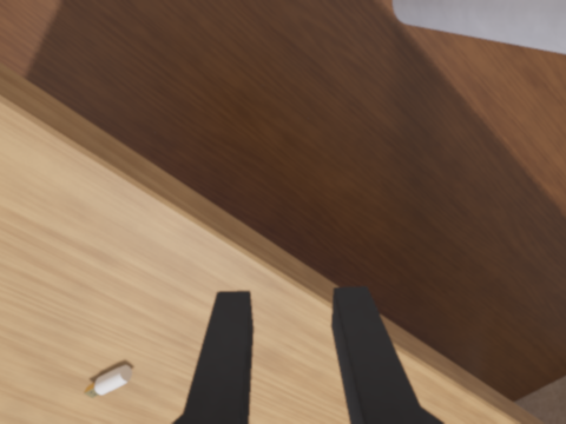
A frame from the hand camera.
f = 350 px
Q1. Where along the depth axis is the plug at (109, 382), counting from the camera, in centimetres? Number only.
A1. 24.8

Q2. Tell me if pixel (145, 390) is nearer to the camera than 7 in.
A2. No.

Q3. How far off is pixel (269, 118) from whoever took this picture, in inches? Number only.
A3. 31.0

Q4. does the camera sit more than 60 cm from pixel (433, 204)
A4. Yes.

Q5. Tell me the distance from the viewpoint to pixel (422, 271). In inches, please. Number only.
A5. 41.5

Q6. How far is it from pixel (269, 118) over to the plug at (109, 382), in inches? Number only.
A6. 25.1

